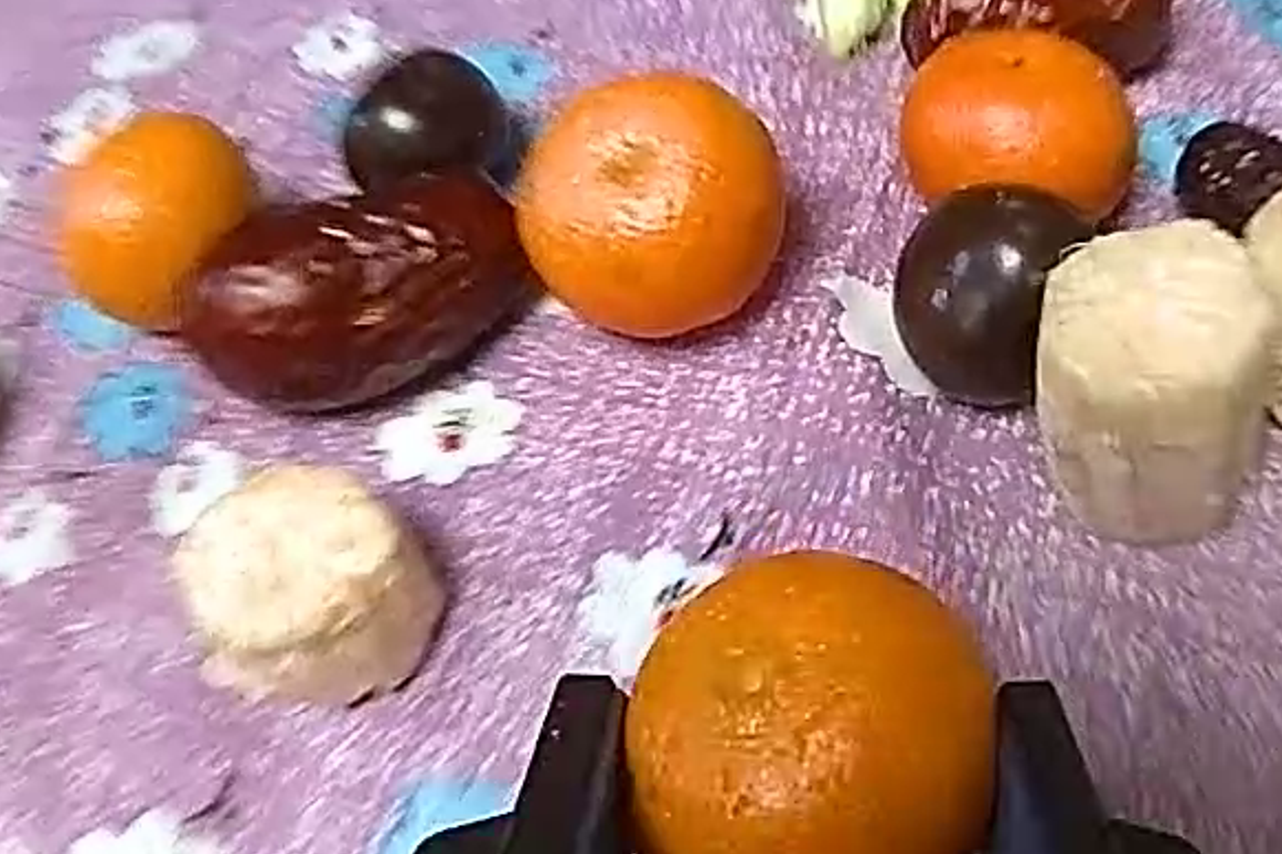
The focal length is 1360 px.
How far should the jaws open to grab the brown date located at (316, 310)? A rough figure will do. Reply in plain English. The real width of the brown date located at (316, 310) is roughly 3 cm.
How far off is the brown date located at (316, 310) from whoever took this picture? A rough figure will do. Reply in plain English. As far as I can tell, the brown date located at (316, 310) is 18 cm from the camera.
